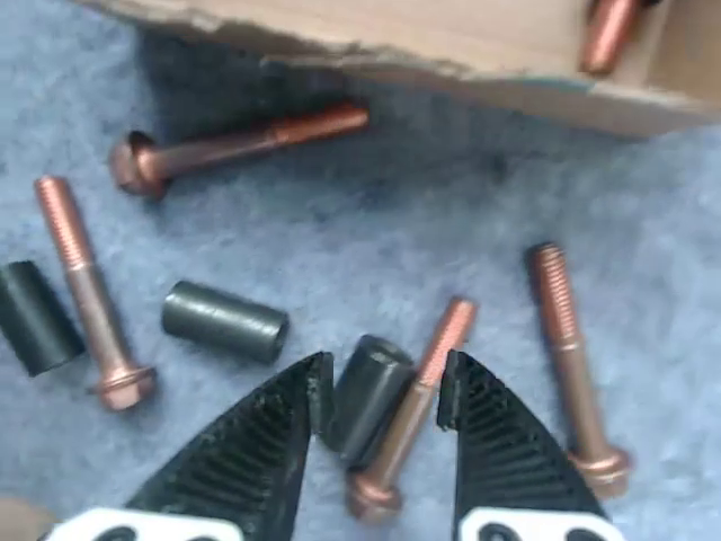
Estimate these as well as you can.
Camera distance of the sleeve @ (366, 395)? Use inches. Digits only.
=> 5.6
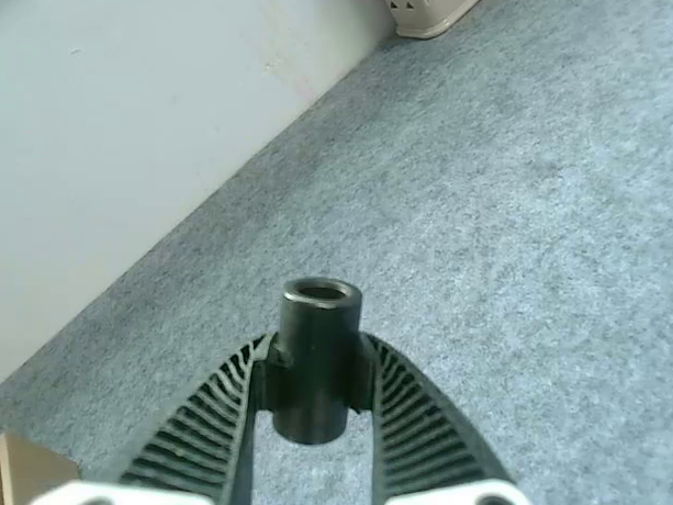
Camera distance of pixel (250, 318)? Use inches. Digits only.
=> 12.5
